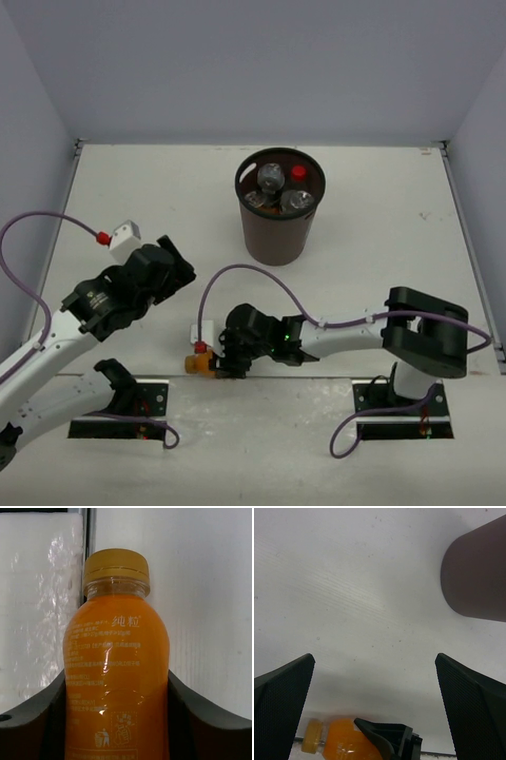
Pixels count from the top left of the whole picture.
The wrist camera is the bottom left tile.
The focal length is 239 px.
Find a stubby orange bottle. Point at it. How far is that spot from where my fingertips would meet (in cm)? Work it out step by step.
Where the fingertips would meet: at (119, 668), depth ≈ 14.9 cm
Stubby orange bottle: at (116, 666), depth ≈ 9.9 cm
Ahead = object depth - fingertip depth = 9.9 - 14.9 = -5.0 cm
Right of the fingertips ≈ -0.1 cm
Down from the fingertips ≈ -0.7 cm
Straight-line distance = √(ahead² + right² + down²) = √((-5.0)² + (-0.1)² + (-0.7)²) = 5.0 cm
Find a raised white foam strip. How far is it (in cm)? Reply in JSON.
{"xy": [2, 606], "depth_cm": 16.8}
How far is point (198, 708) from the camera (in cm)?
8.2
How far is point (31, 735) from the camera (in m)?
0.045
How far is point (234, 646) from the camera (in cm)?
16.4
